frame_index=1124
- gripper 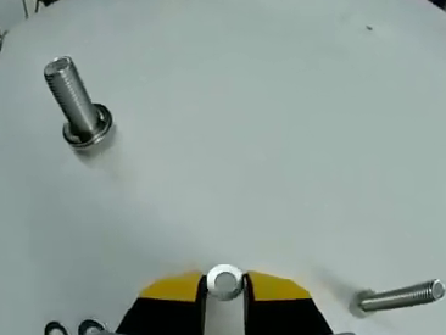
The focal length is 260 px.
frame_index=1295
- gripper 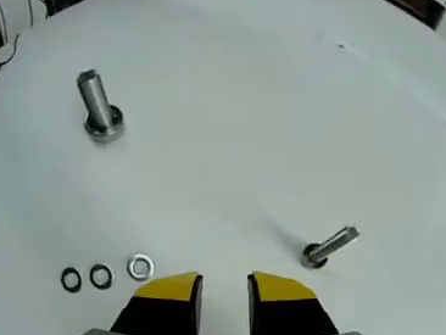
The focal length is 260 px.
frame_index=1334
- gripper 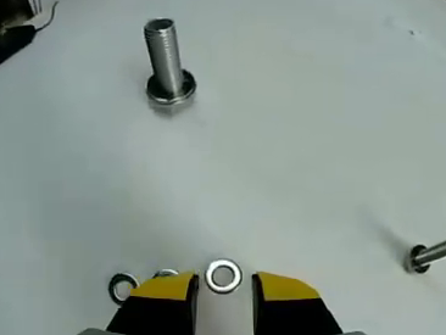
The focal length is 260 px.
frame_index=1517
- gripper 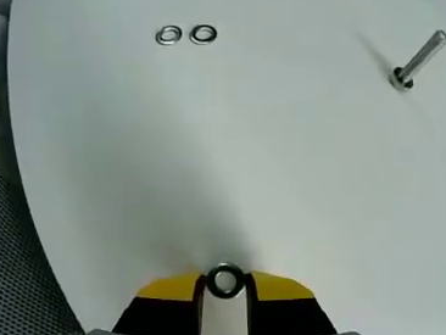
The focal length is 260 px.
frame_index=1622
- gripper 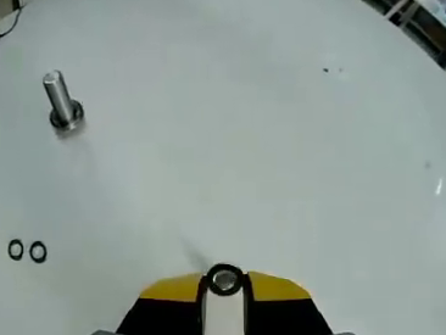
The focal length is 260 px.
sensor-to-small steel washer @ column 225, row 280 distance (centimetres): 11.6
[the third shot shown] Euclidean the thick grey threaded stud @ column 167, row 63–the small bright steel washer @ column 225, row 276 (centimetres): 12.8
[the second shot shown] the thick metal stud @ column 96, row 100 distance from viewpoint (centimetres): 18.0
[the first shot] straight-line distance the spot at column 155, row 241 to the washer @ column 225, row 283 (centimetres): 4.7
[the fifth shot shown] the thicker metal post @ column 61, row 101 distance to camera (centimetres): 18.9
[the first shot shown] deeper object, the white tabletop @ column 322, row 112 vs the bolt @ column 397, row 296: white tabletop
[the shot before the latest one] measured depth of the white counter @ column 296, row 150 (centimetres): 14.2
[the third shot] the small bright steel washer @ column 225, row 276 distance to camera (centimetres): 12.7
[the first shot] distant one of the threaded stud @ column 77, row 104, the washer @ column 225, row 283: threaded stud
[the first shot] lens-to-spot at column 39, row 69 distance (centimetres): 21.5
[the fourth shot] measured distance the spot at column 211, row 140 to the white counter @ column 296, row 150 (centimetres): 4.8
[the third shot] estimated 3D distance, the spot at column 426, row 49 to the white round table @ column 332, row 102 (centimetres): 23.6
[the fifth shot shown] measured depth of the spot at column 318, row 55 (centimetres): 37.3
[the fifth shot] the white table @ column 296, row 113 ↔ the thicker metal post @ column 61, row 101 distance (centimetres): 25.0
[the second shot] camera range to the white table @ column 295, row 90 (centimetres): 27.1
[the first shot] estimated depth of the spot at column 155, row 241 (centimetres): 13.1
